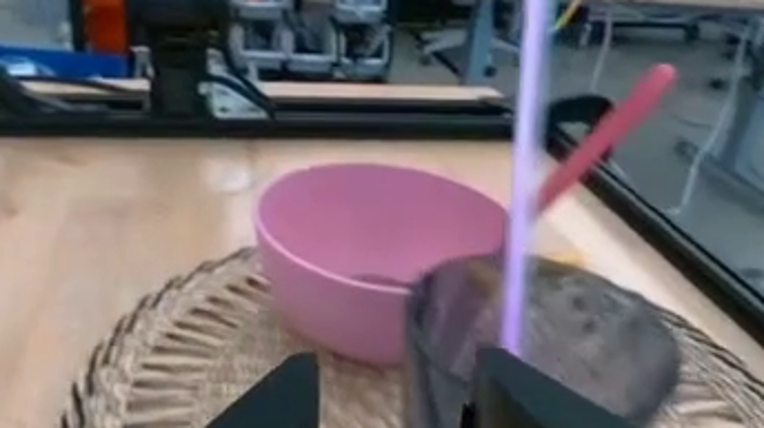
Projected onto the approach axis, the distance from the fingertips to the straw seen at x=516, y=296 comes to 14 cm.
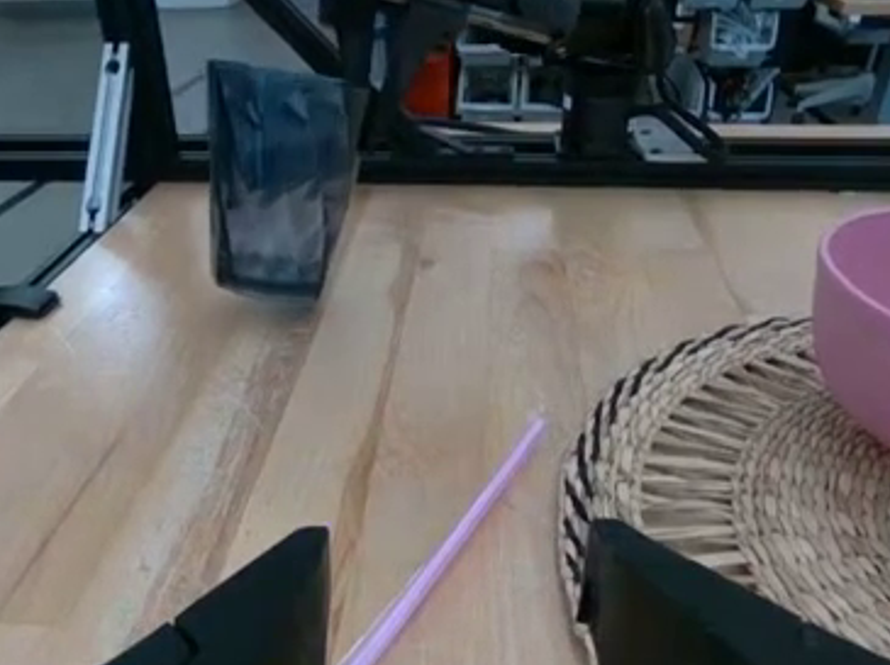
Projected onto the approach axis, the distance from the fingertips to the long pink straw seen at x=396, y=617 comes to 13 cm.
